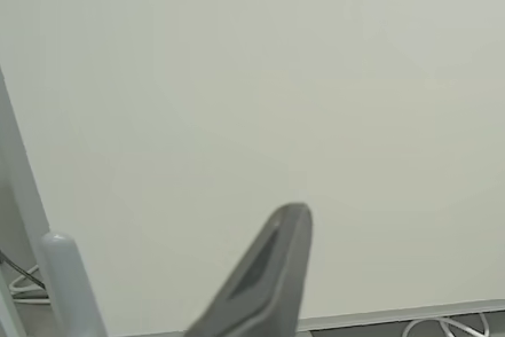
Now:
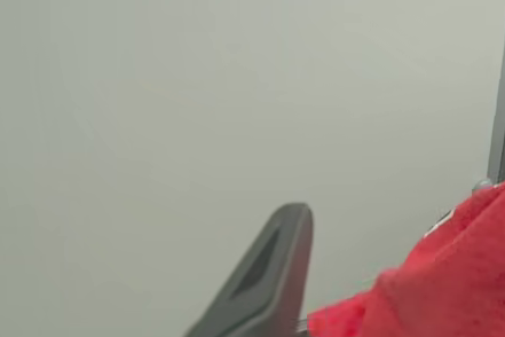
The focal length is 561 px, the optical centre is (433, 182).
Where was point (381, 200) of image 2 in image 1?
out of view
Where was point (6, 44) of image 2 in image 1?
[368, 14]
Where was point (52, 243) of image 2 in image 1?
[375, 183]
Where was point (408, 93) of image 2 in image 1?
out of view
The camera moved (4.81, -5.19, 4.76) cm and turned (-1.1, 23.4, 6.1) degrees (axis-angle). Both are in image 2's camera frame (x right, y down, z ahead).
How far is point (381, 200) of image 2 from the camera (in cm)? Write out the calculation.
Same point in image 1: out of view, so can't triangulate
Depth by eye ≈ 78.3 cm
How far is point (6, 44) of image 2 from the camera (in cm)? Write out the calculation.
Same point in image 1: (368, 14)
Lens distortion: too large to triangulate
Depth by eye ≈ 48.2 cm
